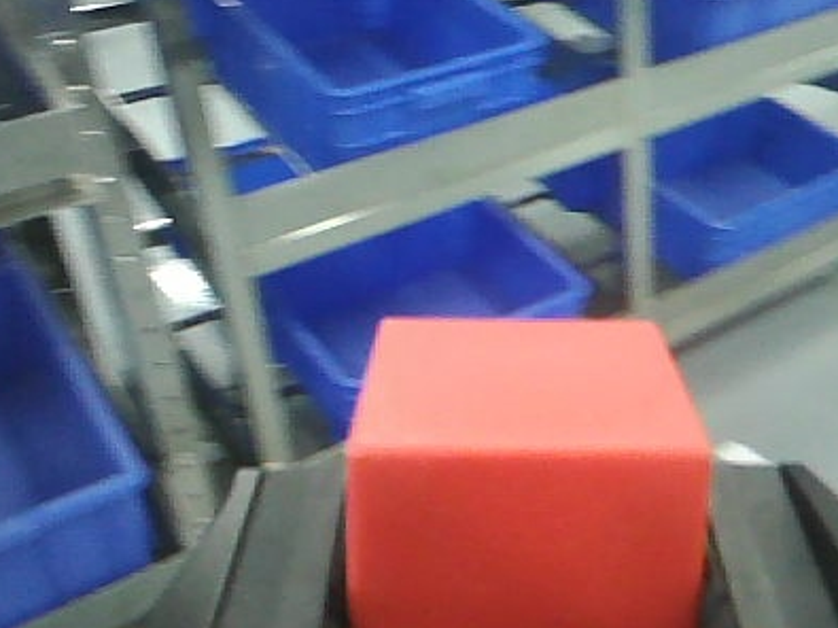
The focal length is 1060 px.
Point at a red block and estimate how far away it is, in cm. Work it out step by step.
Pixel: (525, 525)
Endpoints: (346, 533), (707, 533)
Size in pixels = 707 - 346 = 361 px
Physical size ≈ 3.2 cm
Distance from the camera = focal length · physical size / size in pixels = 1060 · 3.2 / 361 = 9.4 cm
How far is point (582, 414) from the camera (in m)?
0.096
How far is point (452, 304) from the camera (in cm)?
175.4
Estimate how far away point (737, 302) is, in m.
1.856
